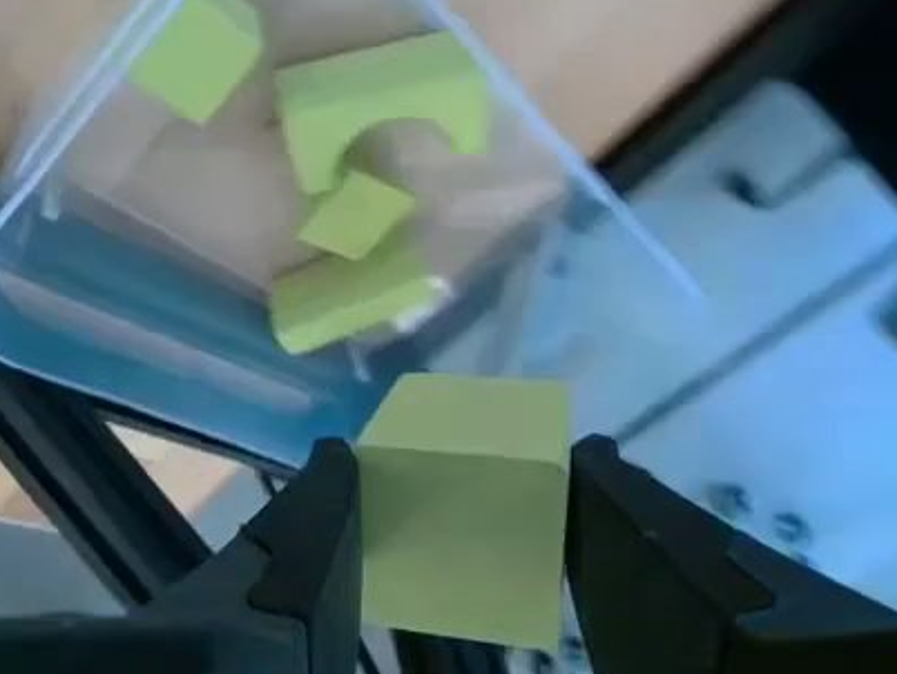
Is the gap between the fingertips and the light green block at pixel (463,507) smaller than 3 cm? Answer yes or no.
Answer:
Yes.
